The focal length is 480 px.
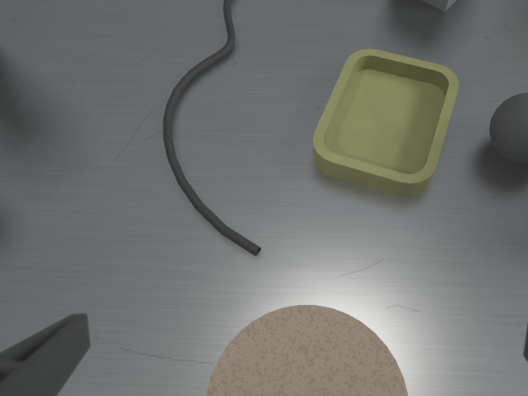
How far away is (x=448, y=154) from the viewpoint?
30.9 centimetres

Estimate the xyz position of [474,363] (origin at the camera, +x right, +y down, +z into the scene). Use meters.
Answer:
(0.110, 0.086, 0.245)

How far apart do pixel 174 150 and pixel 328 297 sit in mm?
142

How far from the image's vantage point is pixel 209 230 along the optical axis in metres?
0.299

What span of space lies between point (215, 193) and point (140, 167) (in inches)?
2.23

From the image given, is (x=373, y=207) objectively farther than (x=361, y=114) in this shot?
No

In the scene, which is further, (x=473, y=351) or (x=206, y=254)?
(x=206, y=254)

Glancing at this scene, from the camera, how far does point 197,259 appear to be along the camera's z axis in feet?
0.951

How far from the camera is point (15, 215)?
0.317m

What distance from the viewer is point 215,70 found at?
0.364 m

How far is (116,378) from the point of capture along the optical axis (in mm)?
261

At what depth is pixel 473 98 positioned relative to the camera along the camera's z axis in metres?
0.330

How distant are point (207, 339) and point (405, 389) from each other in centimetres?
10.7

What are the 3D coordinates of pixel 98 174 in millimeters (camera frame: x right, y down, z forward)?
(-109, -16, 327)

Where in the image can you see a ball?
[527,127]

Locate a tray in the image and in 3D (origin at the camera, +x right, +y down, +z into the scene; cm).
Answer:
(386, 122), at (8.3, -5.2, 32.3)

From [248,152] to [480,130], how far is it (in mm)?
156

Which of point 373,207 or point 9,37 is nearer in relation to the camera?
point 373,207

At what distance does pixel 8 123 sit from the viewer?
356mm
